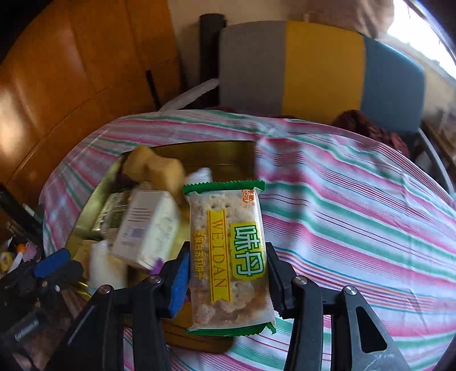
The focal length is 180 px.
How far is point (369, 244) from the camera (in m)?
0.187
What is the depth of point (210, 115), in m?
0.446
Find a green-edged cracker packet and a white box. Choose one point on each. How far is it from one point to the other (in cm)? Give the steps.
Green-edged cracker packet: pixel (231, 303), depth: about 8.8 cm
White box: pixel (151, 221), depth: about 18.6 cm
Gap in the image plane: about 9.6 cm
Depth gap = 18.6 - 8.8 = 9.8 cm
Distance = sqrt(gap in the image plane^2 + depth gap^2) = sqrt(9.6^2 + 9.8^2) = 13.7 cm
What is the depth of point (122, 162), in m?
0.318
